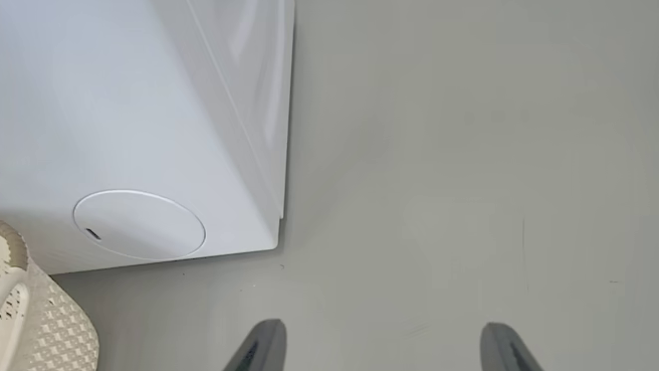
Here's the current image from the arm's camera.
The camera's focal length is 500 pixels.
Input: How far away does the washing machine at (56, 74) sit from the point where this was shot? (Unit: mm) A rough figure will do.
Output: 311
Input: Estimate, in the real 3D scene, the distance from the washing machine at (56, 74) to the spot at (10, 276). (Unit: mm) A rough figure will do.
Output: 140
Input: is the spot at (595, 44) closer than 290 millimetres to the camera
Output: No
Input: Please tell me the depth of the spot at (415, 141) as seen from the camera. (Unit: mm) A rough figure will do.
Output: 531
